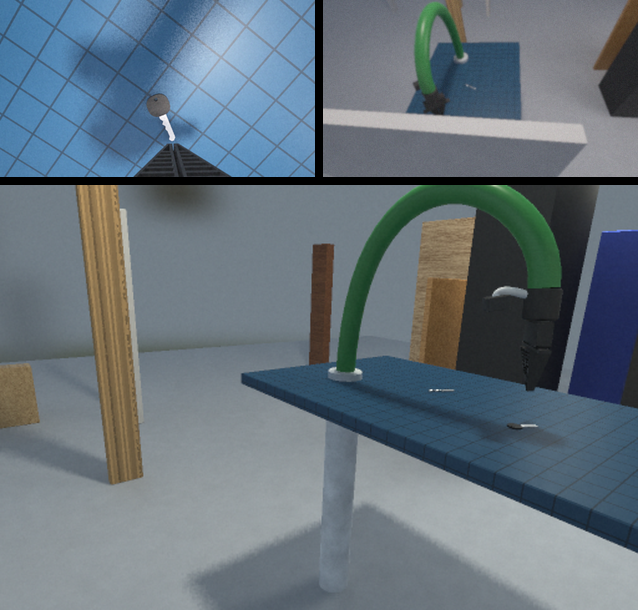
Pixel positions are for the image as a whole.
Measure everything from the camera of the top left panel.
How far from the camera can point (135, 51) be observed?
0.663 ft

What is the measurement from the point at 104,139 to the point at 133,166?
4.8 centimetres

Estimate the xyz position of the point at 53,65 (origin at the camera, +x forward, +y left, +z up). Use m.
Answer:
(0.206, 0.113, 0.025)

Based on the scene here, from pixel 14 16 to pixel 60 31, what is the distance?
49 millimetres

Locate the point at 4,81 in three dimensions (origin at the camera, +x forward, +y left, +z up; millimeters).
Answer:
(210, 168, 8)

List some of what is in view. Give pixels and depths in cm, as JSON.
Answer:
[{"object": "key", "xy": [160, 110], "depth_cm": 21.1}]

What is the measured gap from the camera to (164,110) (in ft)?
0.693

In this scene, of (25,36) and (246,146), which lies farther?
(246,146)

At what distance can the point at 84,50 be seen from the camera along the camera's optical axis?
0.664 ft

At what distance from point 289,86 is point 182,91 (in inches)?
4.61

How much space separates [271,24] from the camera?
19.5 cm

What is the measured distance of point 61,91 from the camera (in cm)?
21.2

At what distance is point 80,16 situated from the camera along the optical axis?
0.195 m

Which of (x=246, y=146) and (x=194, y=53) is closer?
(x=194, y=53)

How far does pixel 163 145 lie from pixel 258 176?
122 millimetres

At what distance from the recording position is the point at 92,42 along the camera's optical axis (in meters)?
0.201

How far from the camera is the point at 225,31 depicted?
19.7 centimetres
